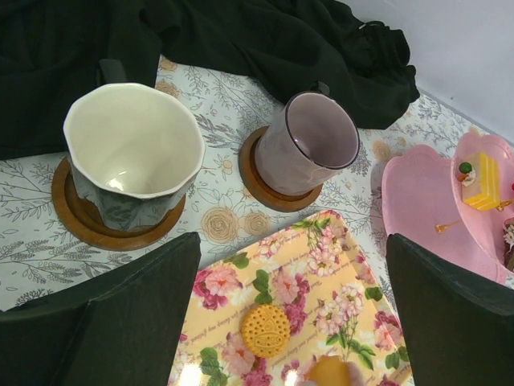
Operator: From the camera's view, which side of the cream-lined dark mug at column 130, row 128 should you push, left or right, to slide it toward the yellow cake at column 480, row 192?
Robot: left
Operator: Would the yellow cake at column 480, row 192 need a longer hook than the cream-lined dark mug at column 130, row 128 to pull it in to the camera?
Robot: yes
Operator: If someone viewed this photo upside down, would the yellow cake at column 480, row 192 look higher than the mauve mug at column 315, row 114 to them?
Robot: yes
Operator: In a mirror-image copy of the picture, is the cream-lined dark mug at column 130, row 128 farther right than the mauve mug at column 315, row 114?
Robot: yes
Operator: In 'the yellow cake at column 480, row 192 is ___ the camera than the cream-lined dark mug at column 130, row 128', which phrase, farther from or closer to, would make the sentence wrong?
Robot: closer to
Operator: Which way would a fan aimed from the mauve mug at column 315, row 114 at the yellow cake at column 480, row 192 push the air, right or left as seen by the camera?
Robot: right
